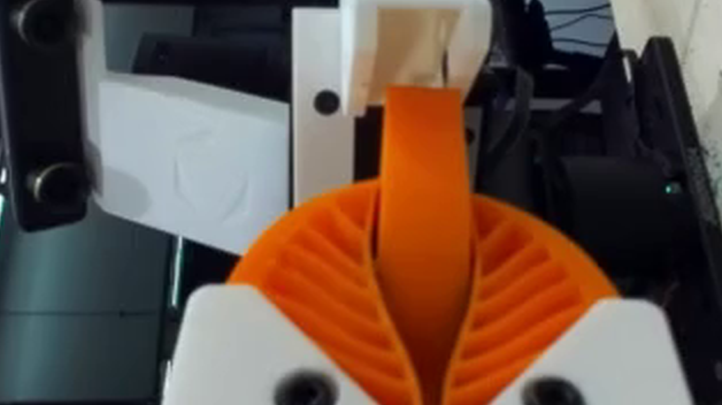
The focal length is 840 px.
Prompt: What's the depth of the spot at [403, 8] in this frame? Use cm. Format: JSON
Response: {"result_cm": 16.5}

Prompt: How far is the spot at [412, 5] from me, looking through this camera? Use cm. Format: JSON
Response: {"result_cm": 16.5}

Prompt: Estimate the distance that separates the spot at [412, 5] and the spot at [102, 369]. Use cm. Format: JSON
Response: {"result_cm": 311.4}

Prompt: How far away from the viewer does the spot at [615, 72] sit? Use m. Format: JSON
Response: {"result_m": 0.540}

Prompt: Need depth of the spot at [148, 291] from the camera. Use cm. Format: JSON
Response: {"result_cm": 321.5}

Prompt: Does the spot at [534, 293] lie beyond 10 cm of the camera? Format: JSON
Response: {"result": true}

